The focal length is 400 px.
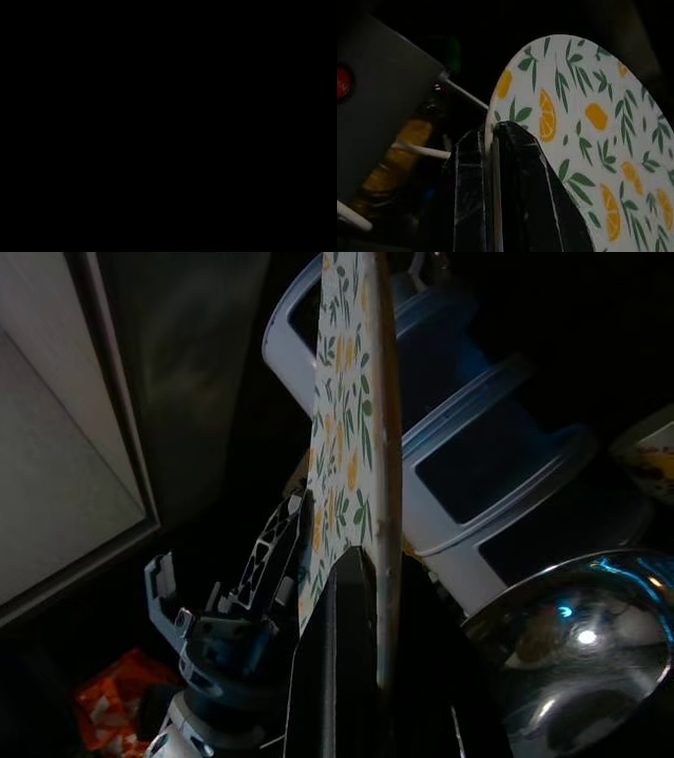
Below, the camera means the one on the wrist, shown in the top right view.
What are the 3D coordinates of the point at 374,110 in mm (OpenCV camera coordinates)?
(-143, -17, 424)

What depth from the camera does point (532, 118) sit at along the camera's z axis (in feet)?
0.485

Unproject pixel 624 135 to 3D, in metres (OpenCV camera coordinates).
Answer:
(0.057, 0.004, 0.202)

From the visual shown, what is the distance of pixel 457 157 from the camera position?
0.089 metres

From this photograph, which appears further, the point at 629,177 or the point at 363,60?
the point at 363,60

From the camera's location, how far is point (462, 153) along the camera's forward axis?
91 mm

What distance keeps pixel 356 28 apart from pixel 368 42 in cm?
2.5

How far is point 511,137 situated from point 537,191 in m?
0.020

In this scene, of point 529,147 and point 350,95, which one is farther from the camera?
point 350,95

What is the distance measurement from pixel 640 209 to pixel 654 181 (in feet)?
0.072

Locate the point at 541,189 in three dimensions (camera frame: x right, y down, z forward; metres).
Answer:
(0.007, 0.012, 0.080)

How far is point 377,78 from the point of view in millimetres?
421

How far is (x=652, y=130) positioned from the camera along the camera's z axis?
8.59 inches

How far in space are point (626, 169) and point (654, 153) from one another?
1.06 inches

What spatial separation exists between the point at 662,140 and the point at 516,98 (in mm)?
116

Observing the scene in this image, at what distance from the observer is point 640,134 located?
211mm

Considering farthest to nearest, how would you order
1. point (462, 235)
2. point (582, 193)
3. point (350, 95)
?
point (350, 95) > point (582, 193) > point (462, 235)

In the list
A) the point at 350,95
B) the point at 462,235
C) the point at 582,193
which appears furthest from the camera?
the point at 350,95

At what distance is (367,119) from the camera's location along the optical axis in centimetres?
42.2

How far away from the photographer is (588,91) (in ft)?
0.614

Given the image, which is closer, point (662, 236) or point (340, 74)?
point (662, 236)

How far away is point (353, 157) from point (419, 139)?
0.524 feet

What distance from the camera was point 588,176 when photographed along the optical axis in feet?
0.570
